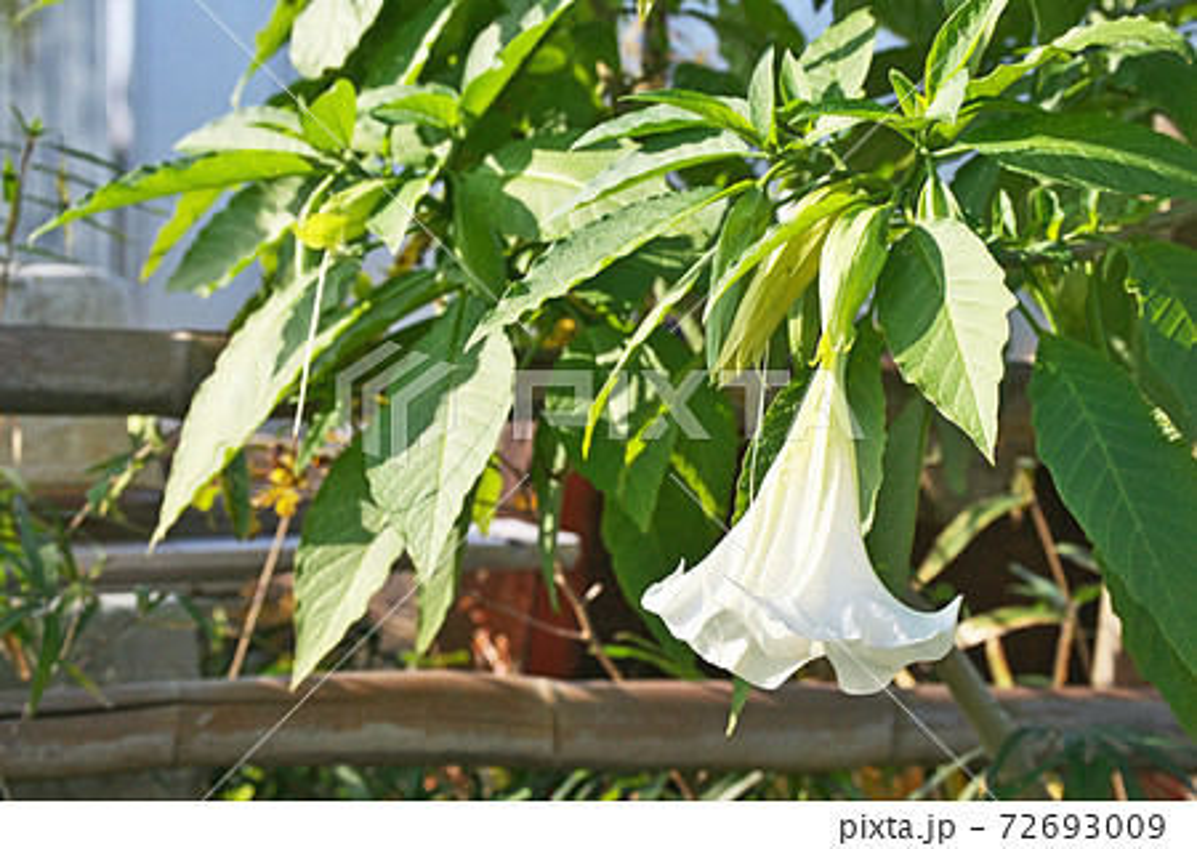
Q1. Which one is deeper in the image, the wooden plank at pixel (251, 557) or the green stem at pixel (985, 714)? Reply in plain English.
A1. Of the two, the green stem at pixel (985, 714) and the wooden plank at pixel (251, 557), the farther is the wooden plank.

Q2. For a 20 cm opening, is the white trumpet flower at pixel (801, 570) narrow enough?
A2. Yes

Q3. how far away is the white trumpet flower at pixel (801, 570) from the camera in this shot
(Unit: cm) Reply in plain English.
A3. The camera depth at the white trumpet flower at pixel (801, 570) is 97 cm.

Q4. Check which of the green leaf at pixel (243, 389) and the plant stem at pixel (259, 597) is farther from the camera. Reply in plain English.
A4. Of the green leaf at pixel (243, 389) and the plant stem at pixel (259, 597), the more remote from the camera is the plant stem.

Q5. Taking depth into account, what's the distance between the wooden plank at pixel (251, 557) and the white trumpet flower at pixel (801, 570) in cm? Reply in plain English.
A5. The distance from the wooden plank at pixel (251, 557) to the white trumpet flower at pixel (801, 570) is 97 cm.

